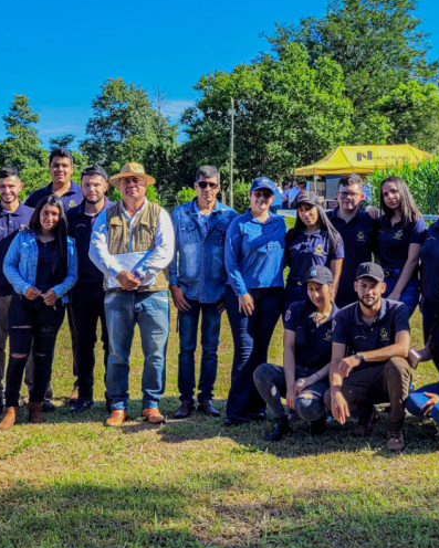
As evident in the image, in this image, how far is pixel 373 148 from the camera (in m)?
30.9

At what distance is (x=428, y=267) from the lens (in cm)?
564

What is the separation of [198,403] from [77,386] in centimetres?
109

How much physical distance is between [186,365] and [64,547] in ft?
8.33

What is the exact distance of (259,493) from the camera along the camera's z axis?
442 cm

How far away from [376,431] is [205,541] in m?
2.18

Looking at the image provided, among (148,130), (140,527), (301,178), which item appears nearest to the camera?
(140,527)

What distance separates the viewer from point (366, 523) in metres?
4.00

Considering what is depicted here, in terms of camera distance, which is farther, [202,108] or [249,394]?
[202,108]

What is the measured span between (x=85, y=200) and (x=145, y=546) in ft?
10.4

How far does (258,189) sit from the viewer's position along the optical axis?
5706 millimetres

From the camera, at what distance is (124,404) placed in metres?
5.89

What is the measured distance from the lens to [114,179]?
602 cm

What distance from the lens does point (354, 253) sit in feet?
20.6

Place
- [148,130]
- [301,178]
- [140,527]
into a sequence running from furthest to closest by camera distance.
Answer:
[148,130] → [301,178] → [140,527]

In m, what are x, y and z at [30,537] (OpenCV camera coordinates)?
(-0.97, 1.35, 3.81)

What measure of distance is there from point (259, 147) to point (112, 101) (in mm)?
19726

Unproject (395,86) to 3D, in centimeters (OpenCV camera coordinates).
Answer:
(1234, -1318, 5080)

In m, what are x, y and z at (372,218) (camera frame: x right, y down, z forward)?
(1.31, -0.48, 6.28)

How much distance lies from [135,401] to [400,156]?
2434 centimetres

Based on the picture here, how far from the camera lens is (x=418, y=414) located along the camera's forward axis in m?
5.39

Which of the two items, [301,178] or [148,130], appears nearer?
[301,178]

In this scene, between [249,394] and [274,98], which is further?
[274,98]
